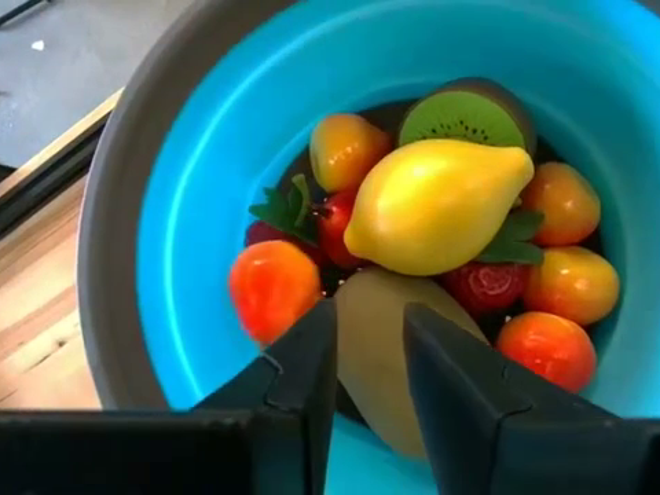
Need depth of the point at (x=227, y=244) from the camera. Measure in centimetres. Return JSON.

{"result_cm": 16.8}

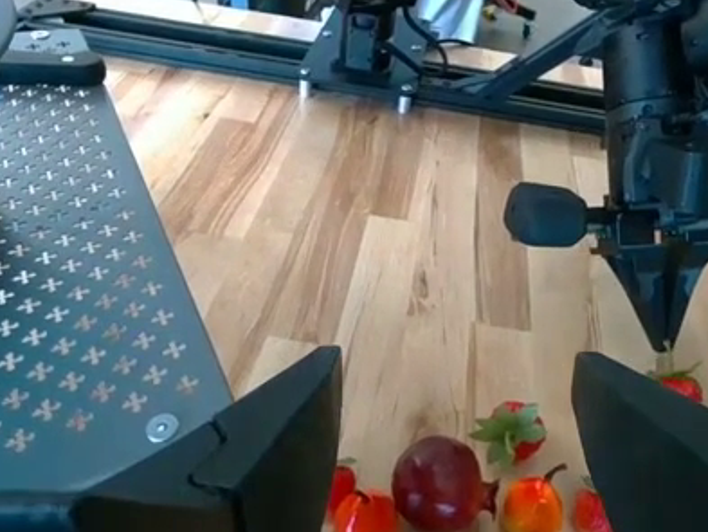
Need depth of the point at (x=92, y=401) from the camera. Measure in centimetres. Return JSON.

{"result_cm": 19.3}

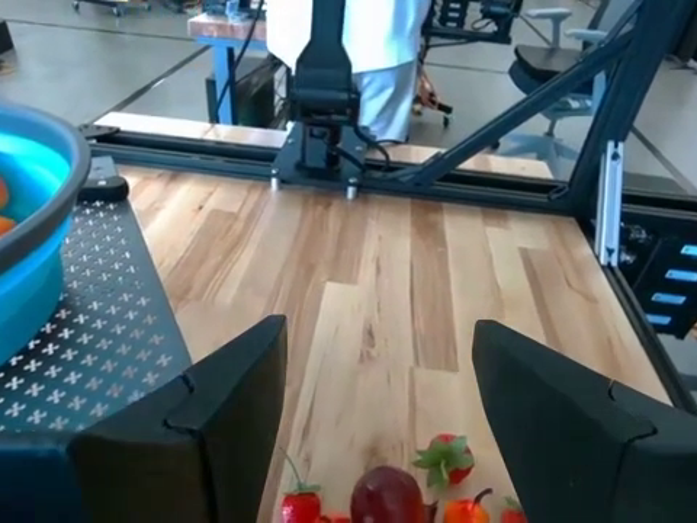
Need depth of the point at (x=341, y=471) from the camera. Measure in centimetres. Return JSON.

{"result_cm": 34.2}

